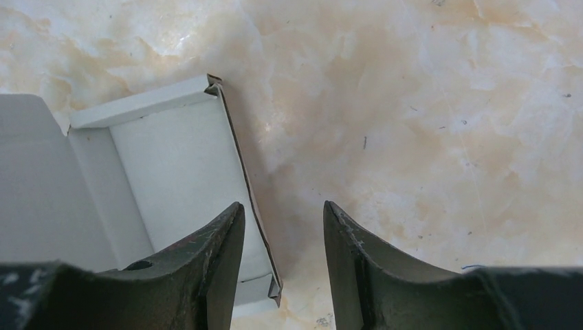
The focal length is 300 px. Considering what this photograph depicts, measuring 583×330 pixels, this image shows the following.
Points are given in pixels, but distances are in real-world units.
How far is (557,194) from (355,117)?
0.12 m

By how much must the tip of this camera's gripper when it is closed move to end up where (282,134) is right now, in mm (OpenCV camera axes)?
(-2, -39, 25)

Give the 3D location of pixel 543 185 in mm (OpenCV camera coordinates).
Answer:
(144, 11, 168)

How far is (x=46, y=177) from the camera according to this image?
0.464 feet

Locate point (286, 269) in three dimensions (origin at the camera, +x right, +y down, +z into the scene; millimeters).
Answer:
(-3, 65, 189)

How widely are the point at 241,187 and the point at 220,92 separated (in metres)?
0.06

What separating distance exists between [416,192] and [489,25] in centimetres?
9.7

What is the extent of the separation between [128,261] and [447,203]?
19.2 centimetres

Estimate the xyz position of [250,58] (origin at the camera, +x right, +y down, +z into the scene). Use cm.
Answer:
(-2.3, -6.2, 16.8)

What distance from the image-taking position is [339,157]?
0.571ft

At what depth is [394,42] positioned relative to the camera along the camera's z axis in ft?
0.53

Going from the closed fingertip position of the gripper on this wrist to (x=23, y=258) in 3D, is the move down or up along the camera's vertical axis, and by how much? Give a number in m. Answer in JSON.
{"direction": "down", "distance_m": 0.018}

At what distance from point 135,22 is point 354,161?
150 millimetres

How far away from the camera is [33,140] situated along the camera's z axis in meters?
0.14

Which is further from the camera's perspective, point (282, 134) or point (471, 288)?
point (282, 134)

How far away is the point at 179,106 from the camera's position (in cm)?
17.5

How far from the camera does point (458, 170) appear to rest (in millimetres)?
170

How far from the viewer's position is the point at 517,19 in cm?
15.5

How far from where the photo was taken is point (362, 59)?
16.4cm

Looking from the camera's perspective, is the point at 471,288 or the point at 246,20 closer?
the point at 471,288

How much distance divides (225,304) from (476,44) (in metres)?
0.18

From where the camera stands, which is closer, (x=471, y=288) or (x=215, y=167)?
(x=471, y=288)

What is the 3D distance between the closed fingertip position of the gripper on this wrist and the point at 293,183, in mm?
32

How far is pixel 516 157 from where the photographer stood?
0.547 ft

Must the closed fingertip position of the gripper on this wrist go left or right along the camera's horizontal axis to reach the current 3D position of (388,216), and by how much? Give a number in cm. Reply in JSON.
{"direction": "right", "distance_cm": 6.2}
